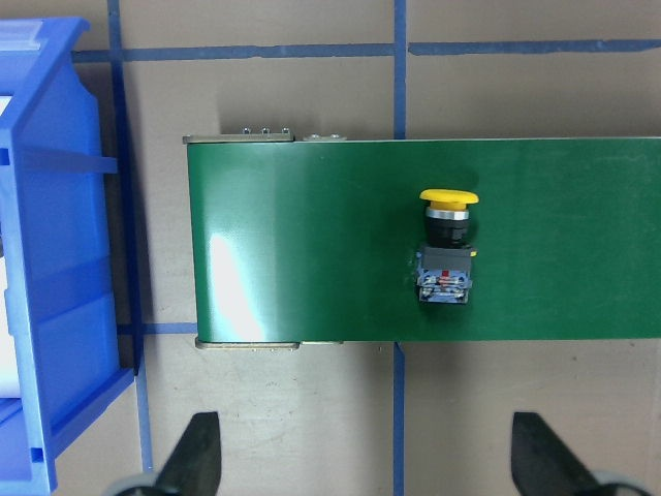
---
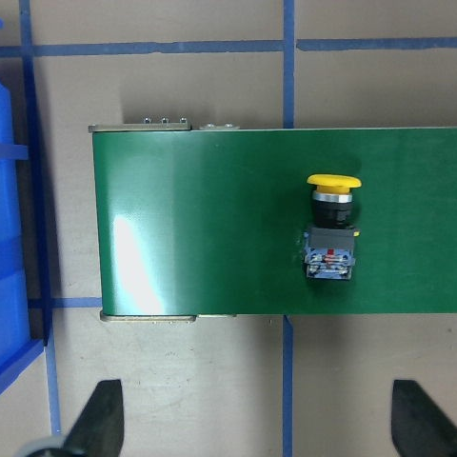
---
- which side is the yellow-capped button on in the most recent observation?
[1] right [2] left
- 1
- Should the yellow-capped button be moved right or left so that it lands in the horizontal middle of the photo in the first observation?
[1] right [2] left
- 2
